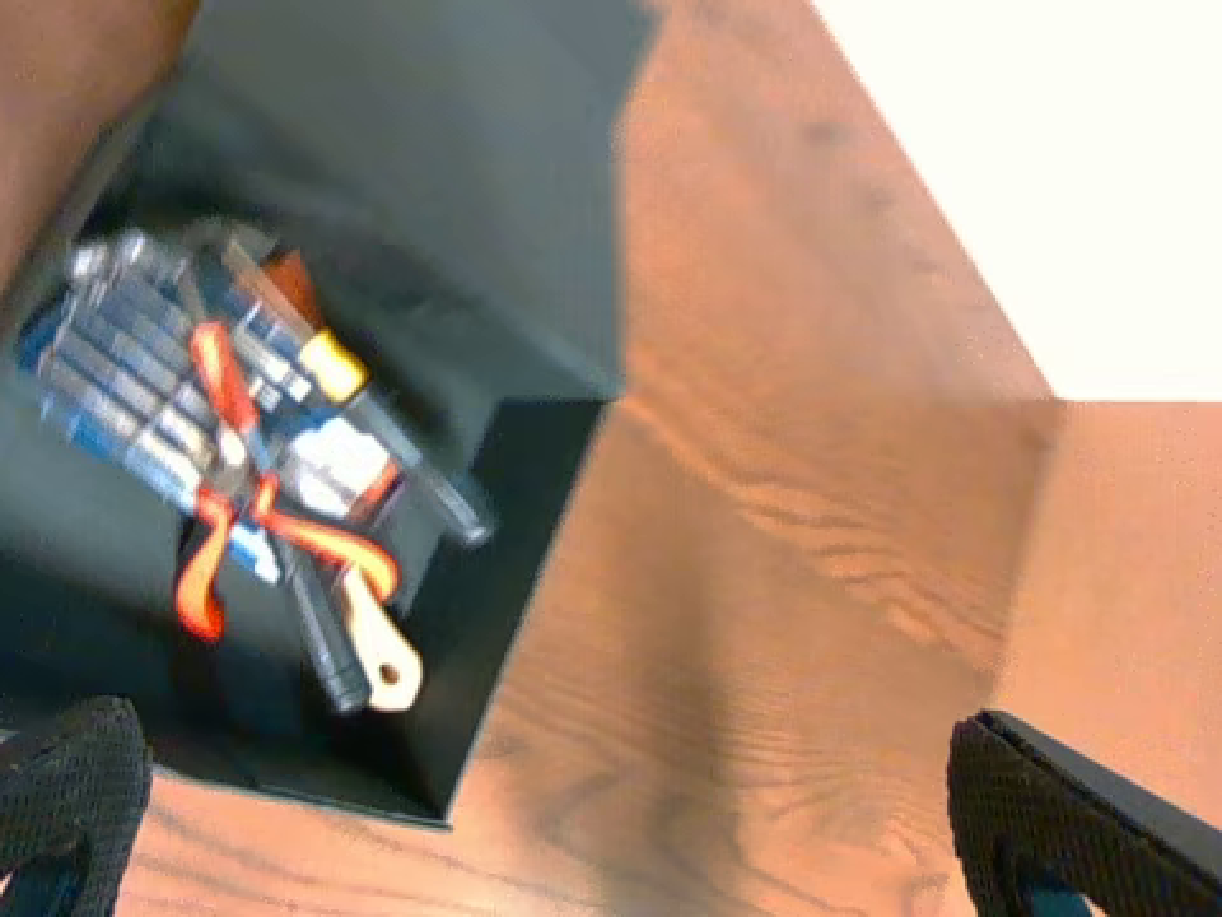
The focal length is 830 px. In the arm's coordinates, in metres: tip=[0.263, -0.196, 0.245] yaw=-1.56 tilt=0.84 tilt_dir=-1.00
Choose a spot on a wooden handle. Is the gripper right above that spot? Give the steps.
Wooden handle: pixel (388, 658)
Spot straight below the gripper: (43, 530)
Offset right in the picture ≈ 0.111 m
Offset up in the picture ≈ -0.056 m
Picture right, in the arm's axes = (cos(yaw), sin(yaw)) = (cos(-1.56), sin(-1.56)) = (0.011, -1.000)
Picture up, in the arm's axes = (-sin(yaw), cos(yaw)) = (1.000, 0.011)
Move = offset right · picture right + offset up · picture up = 0.111 · (0.011, -1.000) + (-0.056) · (1.000, 0.011) = (-0.055, -0.112) m
New position = tip + move = (0.263, -0.196) + (-0.055, -0.112) = (0.208, -0.308) m
Length of the move = √((-0.055)² + (-0.112)²) = 0.125 m
Lined up (within 0.02 m)? 0.125 ≥ 0.02, so no
